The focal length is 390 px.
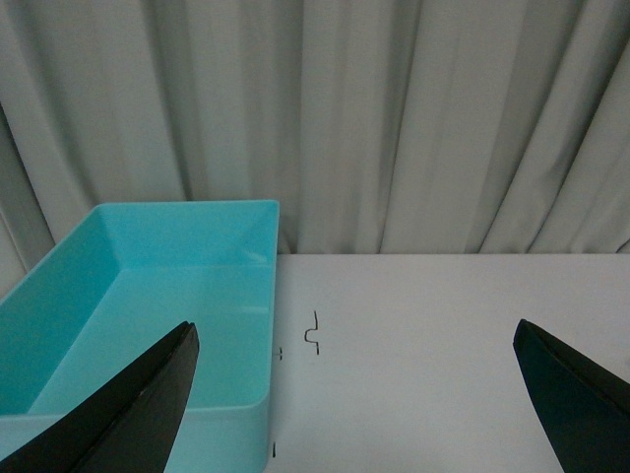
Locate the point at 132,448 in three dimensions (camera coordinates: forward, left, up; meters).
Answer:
(0.072, 0.034, -0.038)

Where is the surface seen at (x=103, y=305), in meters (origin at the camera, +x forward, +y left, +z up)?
(0.488, 0.264, -0.080)

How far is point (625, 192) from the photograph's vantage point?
494 millimetres

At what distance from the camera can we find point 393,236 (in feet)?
1.742

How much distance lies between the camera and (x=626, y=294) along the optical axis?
1.743ft

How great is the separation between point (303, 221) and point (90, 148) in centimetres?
26.9

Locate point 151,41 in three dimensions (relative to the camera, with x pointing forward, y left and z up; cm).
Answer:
(40.2, 16.9, 20.6)

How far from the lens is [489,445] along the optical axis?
1.139ft

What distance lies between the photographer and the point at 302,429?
35.5cm

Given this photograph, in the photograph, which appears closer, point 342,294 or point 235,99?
point 235,99

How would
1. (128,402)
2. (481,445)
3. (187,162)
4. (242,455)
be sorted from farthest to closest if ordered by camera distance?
(187,162) → (481,445) → (242,455) → (128,402)

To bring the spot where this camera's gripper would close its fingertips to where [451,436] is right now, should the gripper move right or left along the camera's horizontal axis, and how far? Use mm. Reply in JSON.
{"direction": "right", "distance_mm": 115}

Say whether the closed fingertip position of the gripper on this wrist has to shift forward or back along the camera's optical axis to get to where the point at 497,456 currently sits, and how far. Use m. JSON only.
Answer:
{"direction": "forward", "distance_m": 0.237}

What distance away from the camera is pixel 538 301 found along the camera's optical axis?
1.697ft

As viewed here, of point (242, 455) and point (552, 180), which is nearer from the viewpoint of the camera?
point (242, 455)

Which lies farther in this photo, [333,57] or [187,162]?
[187,162]

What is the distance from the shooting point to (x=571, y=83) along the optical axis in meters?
0.435

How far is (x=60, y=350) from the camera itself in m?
0.417

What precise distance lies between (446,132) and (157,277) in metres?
0.406

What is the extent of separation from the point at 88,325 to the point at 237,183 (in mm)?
243

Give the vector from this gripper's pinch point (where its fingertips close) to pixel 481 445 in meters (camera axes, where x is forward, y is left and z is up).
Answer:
(0.245, -0.140, -0.160)

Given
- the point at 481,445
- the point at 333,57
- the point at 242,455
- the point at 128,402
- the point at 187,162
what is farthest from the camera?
the point at 187,162

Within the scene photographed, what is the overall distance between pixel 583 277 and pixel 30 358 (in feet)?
2.268

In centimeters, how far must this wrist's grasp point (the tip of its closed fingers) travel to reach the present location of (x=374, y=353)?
35.0

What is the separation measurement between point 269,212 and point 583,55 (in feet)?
1.279

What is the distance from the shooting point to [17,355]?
36.0cm

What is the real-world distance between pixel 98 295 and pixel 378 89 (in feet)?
1.374
